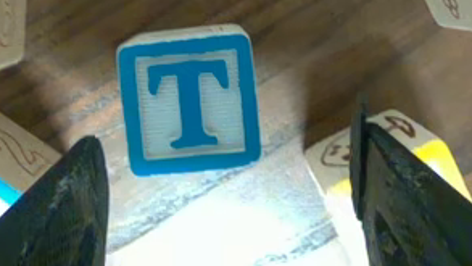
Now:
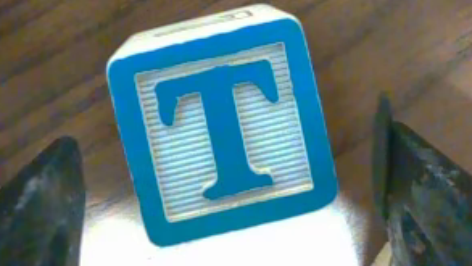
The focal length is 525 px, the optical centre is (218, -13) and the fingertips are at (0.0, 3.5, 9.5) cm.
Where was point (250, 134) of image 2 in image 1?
[207, 109]
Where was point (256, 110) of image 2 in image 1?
[214, 94]
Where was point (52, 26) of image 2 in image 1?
[95, 35]
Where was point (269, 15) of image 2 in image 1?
[232, 30]
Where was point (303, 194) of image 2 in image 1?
[238, 154]
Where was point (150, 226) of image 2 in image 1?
[133, 162]
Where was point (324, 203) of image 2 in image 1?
[250, 161]
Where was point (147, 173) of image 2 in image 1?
[135, 126]
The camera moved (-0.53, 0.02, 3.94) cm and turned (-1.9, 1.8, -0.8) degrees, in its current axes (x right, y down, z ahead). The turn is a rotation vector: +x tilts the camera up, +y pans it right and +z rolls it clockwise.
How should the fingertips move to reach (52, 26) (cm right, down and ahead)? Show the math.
Match in image 1: (95, 35)
Lens distortion: small
Without the rotation = (95, 35) rotated by (1.9, -1.8, 0.8) degrees = (77, 16)
Parallax in x = 77 - 52 = 25 px
Pixels from centre = 77 - 218 = -141 px
Depth = (focal length * move right - pixels from centre * move ahead) / parallax = (525 * (-0.53) - (-141) * 3.94) / 25 = (-278.25 - (-555.54)) / 25 = 277.29 / 25 = 11.1 cm
Right of the camera = (x - centre x) * depth / focal length = (52 - 218) * 11.1 / 525 = -3.5 cm
Down from the camera = (y - centre y) * depth / focal length = (26 - (-13)) * 11.1 / 525 = 0.8 cm
Offset = (right, down, depth) - fingertips = (-3.5, 0.8, 11.1) - (0.0, 3.5, 9.5) = (-3.5, -2.7, 1.6) cm
Between the fingers? no
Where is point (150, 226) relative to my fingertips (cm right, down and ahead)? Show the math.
Match in image 1: (133, 162)
Lens distortion: small
Without the rotation = (133, 162) rotated by (1.9, -1.8, 0.8) degrees = (115, 142)
Parallax in y = 142 - 226 = -84 px
Pixels from centre = 142 - (-13) = 155 px
Depth = (focal length * move down - pixels from centre * move ahead) / parallax = (525 * 0.02 - 155 * 3.94) / (-84) = (10.5 - 610.7) / (-84) = -600.2 / (-84) = 7.1 cm
Right of the camera = (x - centre x) * depth / focal length = (150 - 218) * 7.1 / 525 = -0.9 cm
Down from the camera = (y - centre y) * depth / focal length = (226 - (-13)) * 7.1 / 525 = 3.2 cm
Offset = (right, down, depth) - fingertips = (-0.9, 3.2, 7.1) - (0.0, 3.5, 9.5) = (-0.9, -0.3, -2.4) cm
Between the fingers? maybe
